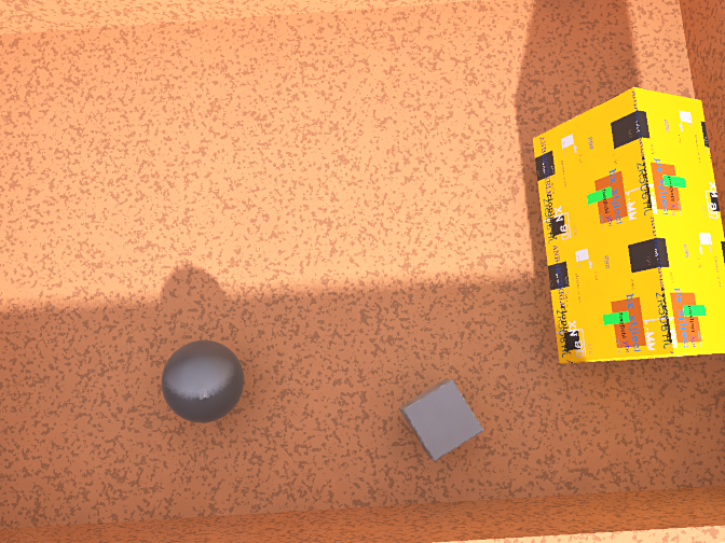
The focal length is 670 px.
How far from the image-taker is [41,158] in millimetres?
510

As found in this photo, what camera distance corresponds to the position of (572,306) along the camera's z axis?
45.7cm

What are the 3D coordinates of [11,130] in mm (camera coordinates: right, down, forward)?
(-277, -111, 513)

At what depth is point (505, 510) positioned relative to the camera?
0.436 m

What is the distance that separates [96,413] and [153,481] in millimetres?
65

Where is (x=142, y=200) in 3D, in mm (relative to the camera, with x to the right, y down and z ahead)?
(-169, -54, 506)

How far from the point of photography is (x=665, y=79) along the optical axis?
1.752 ft

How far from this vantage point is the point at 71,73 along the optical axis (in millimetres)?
522

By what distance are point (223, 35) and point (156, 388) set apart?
283 millimetres

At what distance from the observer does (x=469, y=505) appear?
0.457 metres

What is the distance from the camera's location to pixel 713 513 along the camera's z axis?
1.298ft

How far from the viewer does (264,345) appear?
490mm

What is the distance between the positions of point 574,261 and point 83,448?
37.0 centimetres

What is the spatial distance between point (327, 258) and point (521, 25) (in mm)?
244

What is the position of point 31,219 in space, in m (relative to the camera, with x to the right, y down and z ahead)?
(-0.255, -0.040, 0.502)

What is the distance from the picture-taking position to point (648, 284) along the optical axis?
40.5 centimetres
